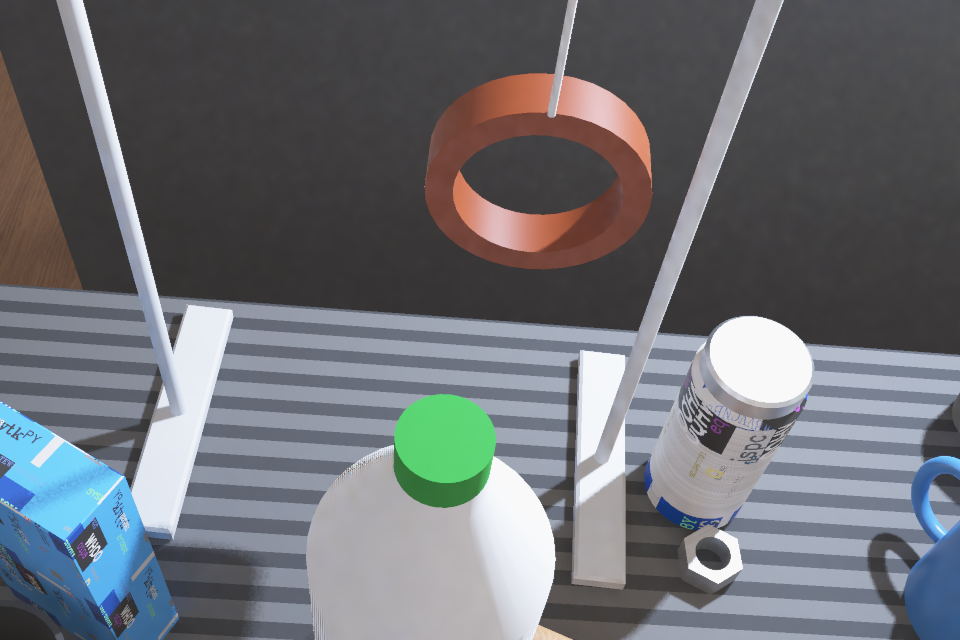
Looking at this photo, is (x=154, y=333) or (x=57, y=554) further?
(x=154, y=333)

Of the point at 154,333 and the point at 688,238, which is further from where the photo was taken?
the point at 154,333

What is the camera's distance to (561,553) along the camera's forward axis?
2.076ft

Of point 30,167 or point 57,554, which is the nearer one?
point 57,554

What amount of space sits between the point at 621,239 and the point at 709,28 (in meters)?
0.380

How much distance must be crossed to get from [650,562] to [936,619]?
16.1 centimetres

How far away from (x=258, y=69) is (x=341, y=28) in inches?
3.25

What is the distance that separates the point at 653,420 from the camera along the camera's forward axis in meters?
0.693

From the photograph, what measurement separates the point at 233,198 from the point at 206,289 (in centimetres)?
14.7

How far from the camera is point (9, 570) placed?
0.542 m

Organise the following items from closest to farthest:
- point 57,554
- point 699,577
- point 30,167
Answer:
point 57,554 < point 699,577 < point 30,167

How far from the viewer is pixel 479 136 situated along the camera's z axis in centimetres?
45.1

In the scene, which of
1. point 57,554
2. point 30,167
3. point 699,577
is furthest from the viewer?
point 30,167

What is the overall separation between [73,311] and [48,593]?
229 millimetres

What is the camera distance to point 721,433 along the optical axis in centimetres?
55.8

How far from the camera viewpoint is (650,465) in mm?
646

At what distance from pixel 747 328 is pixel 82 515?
335mm

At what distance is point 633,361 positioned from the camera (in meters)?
0.568

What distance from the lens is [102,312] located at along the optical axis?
705 mm

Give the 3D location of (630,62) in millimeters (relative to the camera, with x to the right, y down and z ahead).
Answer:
(118, -202, 841)

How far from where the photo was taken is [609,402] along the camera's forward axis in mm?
684

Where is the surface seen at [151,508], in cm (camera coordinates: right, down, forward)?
(-18.8, 10.8, 61.4)

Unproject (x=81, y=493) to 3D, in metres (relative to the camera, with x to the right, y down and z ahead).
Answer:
(-0.167, 0.073, 0.449)
